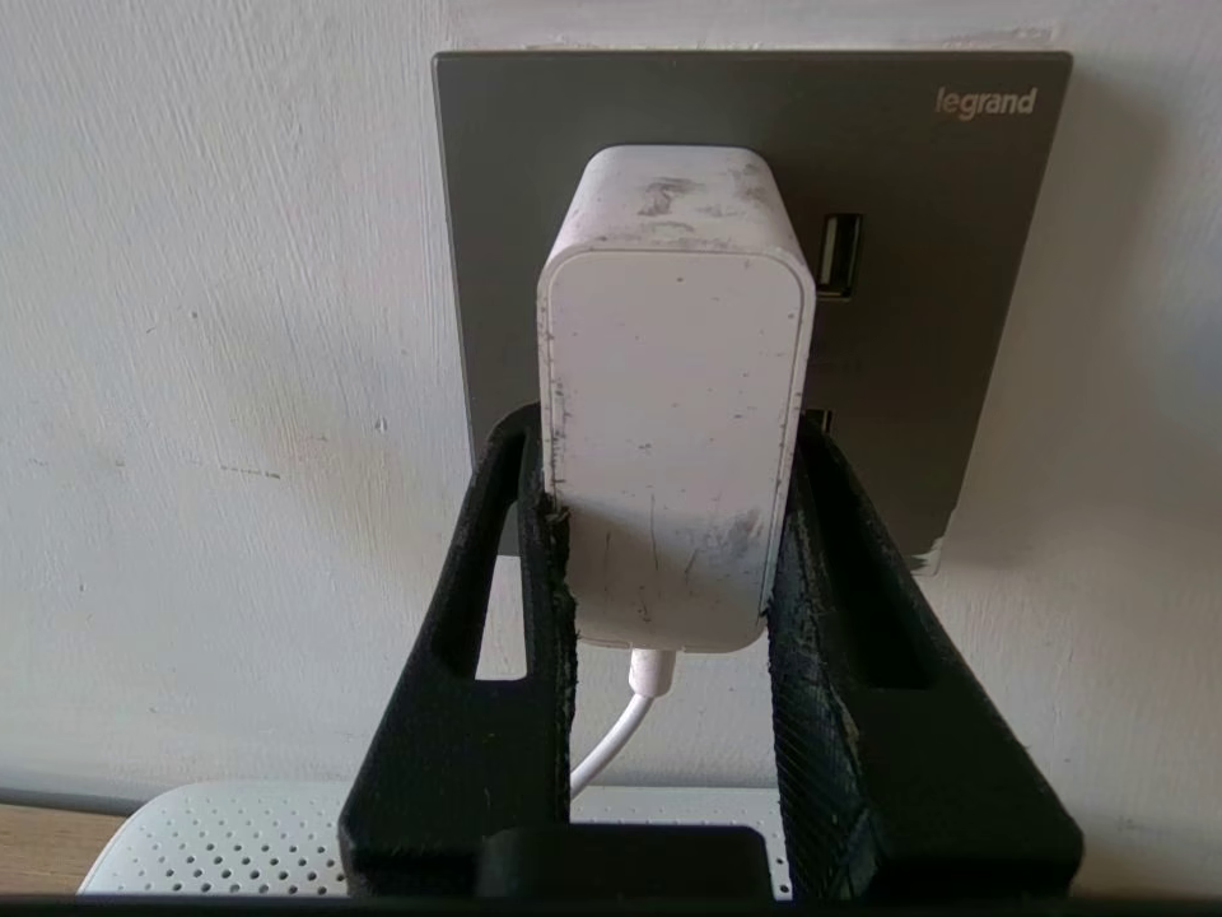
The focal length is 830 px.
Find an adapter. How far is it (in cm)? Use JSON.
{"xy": [672, 383], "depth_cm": 9.9}
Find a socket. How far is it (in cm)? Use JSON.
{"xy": [952, 256], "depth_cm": 13.0}
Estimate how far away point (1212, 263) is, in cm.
13.3
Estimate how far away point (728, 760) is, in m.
0.202
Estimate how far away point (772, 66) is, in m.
0.120
